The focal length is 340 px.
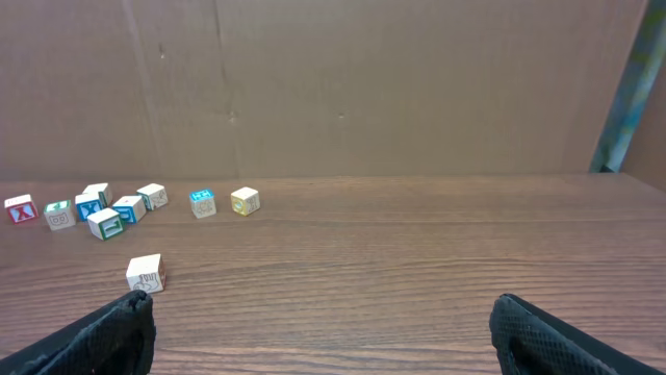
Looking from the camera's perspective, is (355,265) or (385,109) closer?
(355,265)

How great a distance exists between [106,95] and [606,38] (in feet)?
2.72

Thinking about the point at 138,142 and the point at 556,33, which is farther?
the point at 138,142

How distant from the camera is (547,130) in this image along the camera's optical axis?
594mm

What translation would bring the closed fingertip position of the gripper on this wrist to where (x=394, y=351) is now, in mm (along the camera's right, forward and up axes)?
(57, 200, -110)

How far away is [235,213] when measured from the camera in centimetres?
51.9

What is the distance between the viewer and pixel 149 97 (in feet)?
1.91

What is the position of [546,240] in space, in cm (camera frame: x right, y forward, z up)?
(28.5, 44.0, -7.1)

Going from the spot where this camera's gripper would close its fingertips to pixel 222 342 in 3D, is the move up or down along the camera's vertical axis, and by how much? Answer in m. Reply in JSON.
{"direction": "down", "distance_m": 0.108}

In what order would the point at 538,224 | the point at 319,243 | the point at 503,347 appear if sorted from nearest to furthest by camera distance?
the point at 503,347 → the point at 319,243 → the point at 538,224

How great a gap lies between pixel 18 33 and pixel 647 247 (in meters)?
0.97

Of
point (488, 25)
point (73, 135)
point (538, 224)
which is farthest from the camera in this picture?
point (73, 135)

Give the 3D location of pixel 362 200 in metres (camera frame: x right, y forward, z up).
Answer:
(0.053, 0.552, -0.023)

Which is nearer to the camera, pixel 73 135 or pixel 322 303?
pixel 322 303

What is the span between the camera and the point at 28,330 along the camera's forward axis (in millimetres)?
322

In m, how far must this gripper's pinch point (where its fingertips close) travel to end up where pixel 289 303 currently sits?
0.27

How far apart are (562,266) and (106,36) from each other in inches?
28.85

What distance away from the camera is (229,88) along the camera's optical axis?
572 mm

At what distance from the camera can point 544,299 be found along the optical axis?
0.35 metres

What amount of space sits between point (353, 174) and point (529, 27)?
0.37 m

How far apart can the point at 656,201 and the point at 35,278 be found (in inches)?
34.49

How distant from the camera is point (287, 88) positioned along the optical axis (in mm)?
570

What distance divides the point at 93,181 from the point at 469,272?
2.208 feet

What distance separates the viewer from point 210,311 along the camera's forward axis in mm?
340

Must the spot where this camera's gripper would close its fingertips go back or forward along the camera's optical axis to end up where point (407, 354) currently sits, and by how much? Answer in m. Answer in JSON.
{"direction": "forward", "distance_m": 0.197}

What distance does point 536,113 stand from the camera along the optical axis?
1.905 ft

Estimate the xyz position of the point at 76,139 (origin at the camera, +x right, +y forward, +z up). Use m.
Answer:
(-0.470, 0.620, 0.087)
